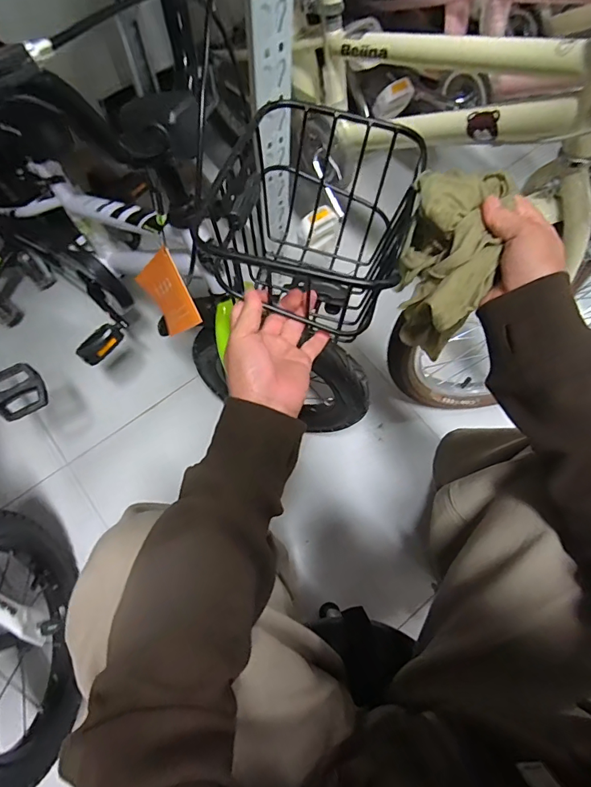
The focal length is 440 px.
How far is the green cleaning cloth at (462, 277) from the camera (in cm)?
41.1
